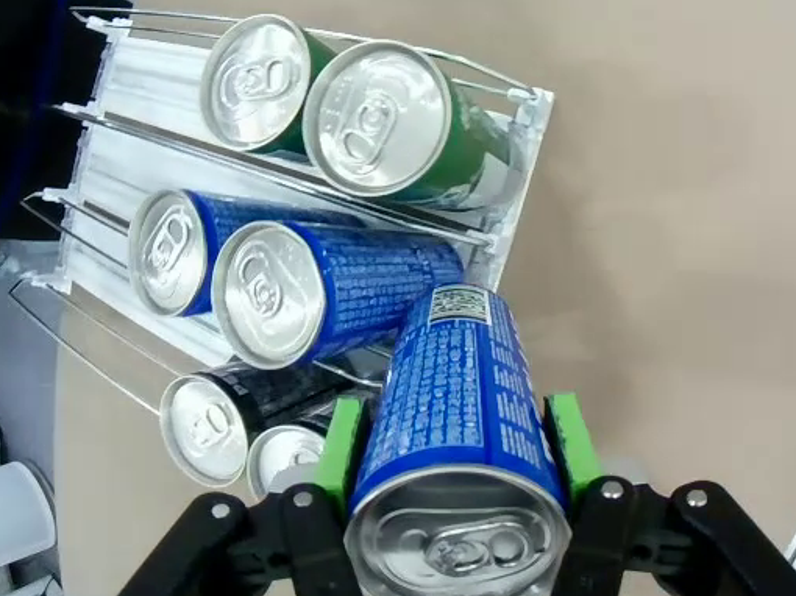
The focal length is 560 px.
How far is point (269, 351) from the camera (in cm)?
18.5
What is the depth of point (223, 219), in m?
0.205
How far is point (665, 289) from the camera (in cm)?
29.1
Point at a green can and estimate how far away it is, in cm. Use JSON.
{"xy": [261, 69], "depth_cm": 19.5}
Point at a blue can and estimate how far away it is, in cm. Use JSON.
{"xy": [459, 501], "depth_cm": 10.3}
